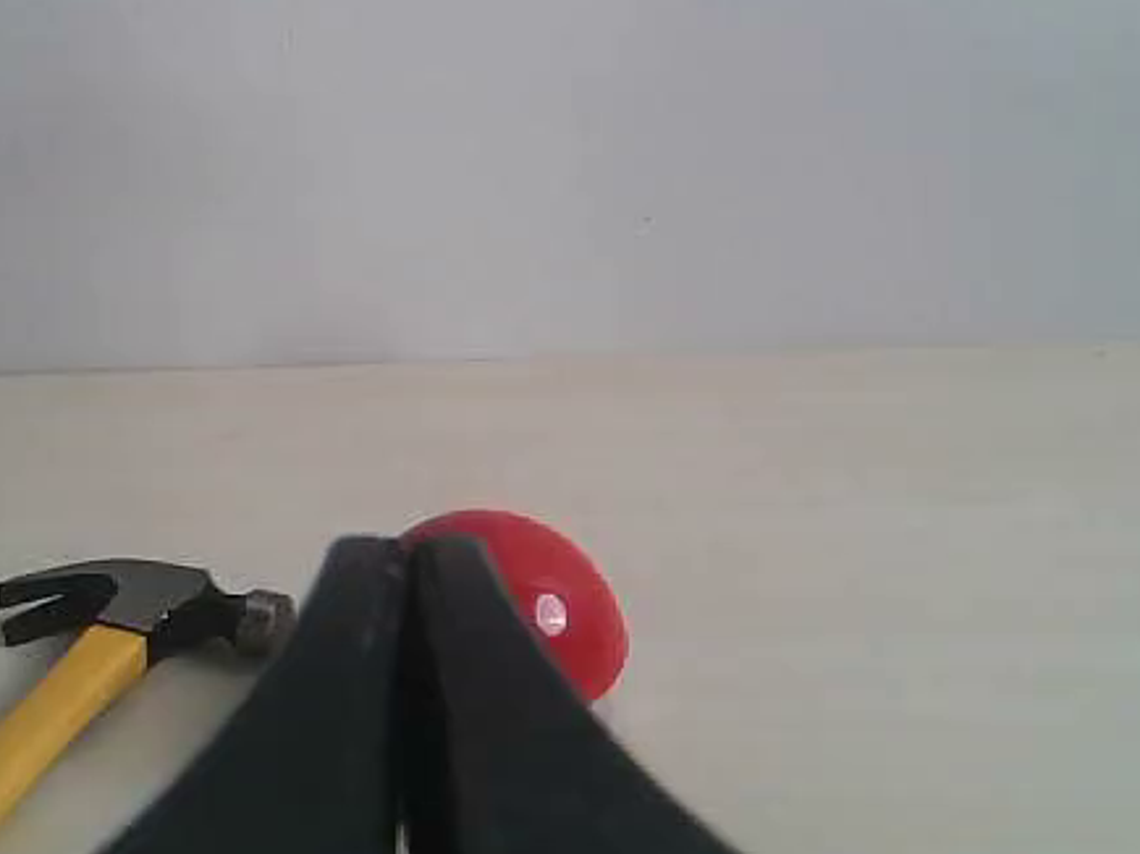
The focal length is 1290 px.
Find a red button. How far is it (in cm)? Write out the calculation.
Position in the image: (556, 590)
Endpoints: (456, 512), (625, 661)
Apparent size = √((625 - 456)² + (661 - 512)²) = 225 px
Actual size ≈ 6.7 cm
Distance from the camera = focal length · actual size / apparent size = 1290 · 6.7 / 225 = 38.4 cm
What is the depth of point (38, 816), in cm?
39.7
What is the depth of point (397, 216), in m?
0.628
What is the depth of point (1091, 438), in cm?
58.5
